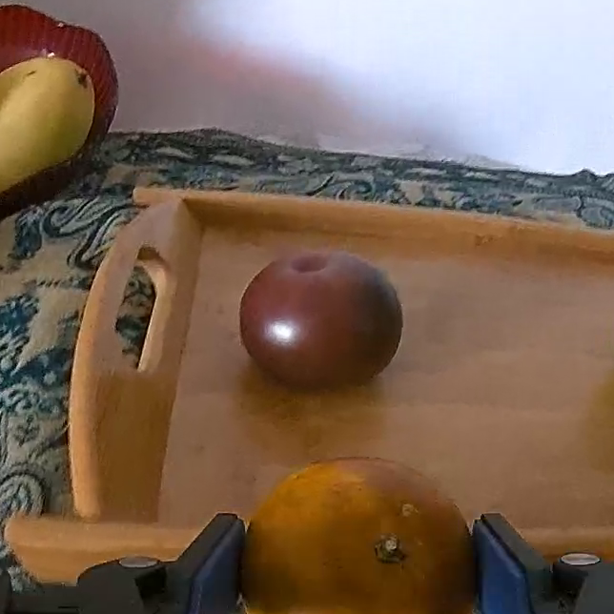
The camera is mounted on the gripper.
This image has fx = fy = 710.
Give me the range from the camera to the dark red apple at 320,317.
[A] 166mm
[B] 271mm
[B] 271mm
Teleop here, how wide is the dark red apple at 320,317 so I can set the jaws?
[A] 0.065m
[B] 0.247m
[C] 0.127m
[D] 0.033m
[A] 0.065m
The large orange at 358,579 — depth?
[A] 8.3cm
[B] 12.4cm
[B] 12.4cm
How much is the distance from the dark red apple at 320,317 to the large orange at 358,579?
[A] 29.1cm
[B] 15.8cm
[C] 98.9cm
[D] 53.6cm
[B] 15.8cm
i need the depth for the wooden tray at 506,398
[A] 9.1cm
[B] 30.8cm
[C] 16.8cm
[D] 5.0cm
[B] 30.8cm
